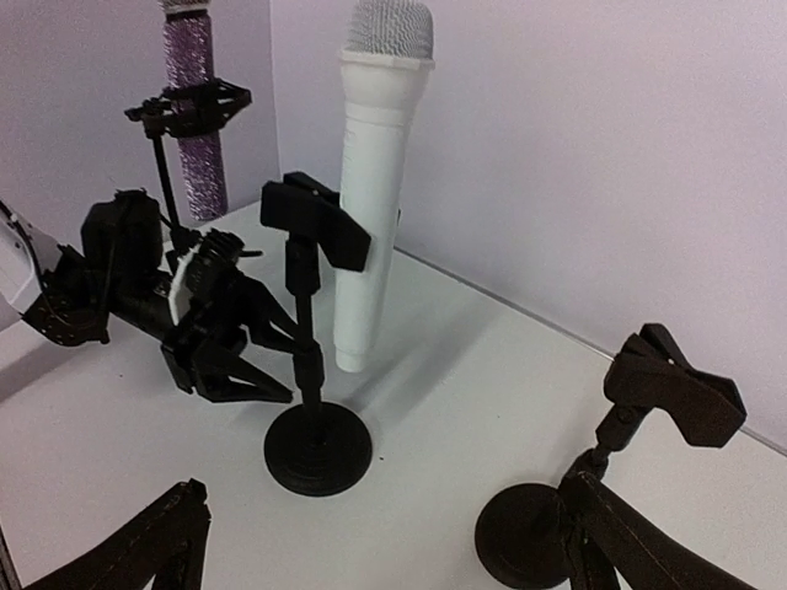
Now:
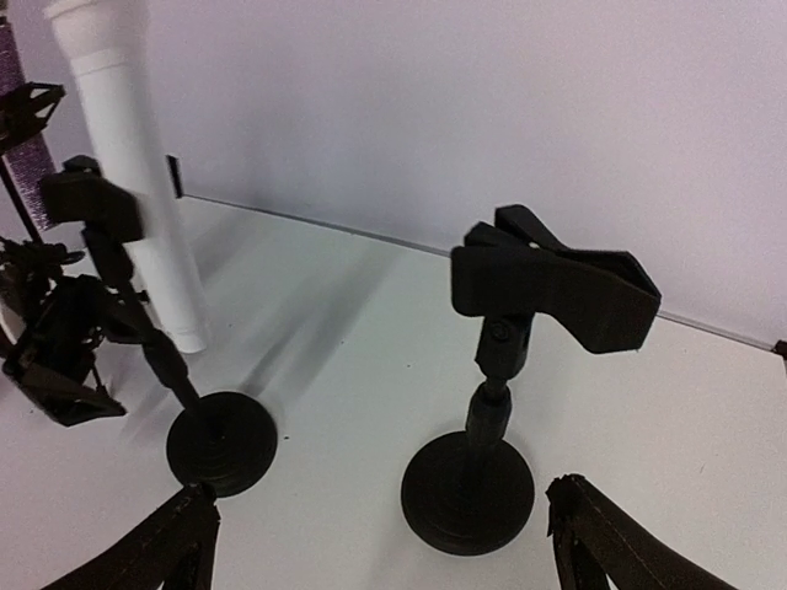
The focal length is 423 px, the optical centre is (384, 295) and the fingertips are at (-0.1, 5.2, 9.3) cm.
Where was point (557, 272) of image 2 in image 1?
[685, 385]
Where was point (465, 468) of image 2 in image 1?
[538, 516]
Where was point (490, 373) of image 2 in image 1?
[605, 443]
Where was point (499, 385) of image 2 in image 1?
[606, 454]
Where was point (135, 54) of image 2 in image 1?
[408, 122]
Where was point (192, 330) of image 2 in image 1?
[361, 353]
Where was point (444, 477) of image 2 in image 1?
[517, 519]
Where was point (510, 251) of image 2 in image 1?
[656, 363]
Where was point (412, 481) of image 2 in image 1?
[488, 517]
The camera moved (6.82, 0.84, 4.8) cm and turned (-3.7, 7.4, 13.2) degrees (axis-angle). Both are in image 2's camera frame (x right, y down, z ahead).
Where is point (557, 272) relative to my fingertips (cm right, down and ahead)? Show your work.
Match in image 1: (685, 385)
Lens distortion: too large to triangulate
Depth by eye ≈ 14.0 cm
Right of the camera ≈ 6.1 cm
Down from the camera ≈ -0.8 cm
From the fingertips = (right, down, depth) − fingertips = (6.1, -0.8, 14.0) − (-0.1, 5.2, 9.3) = (6.2, -6.0, 4.7) cm
Would the fingertips close on that exact spot? no
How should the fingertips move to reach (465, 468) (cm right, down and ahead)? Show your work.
Match in image 1: (538, 516)
Lens distortion: too large to triangulate
Depth by eye ≈ 28.6 cm
Right of the camera ≈ 5.8 cm
Down from the camera ≈ 12.6 cm
From the fingertips = (right, down, depth) − fingertips = (5.8, 12.6, 28.6) − (-0.1, 5.2, 9.3) = (5.9, 7.4, 19.3) cm
Would the fingertips close on that exact spot? no
